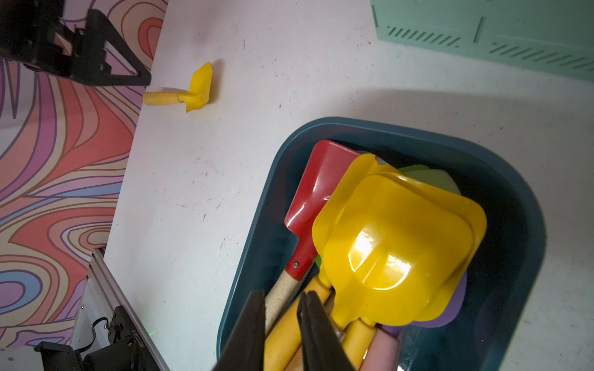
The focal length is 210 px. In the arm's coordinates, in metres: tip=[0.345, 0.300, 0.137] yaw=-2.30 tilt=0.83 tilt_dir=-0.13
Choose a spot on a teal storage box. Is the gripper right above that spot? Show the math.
Teal storage box: at (514, 205)
Going straight down, the gripper lands at: (339, 274)
Gap right in the picture: about 0.097 m
Gap up in the picture: about 0.043 m
Picture right, in the arm's axes = (cos(yaw), sin(yaw)) = (cos(-2.30), sin(-2.30)) = (-0.666, -0.746)
Picture up, in the arm's axes = (-sin(yaw), cos(yaw)) = (0.746, -0.666)
Move = gap right * picture right + gap up * picture up = 0.097 * (-0.666, -0.746) + 0.043 * (0.746, -0.666) = (-0.033, -0.101) m
New position = tip + move = (0.345, 0.300) + (-0.033, -0.101) = (0.312, 0.199) m
Length of the move = sqrt((-0.033)^2 + (-0.101)^2) = 0.106 m
Lined up (within 0.02 m)? 0.106 >= 0.02, so no
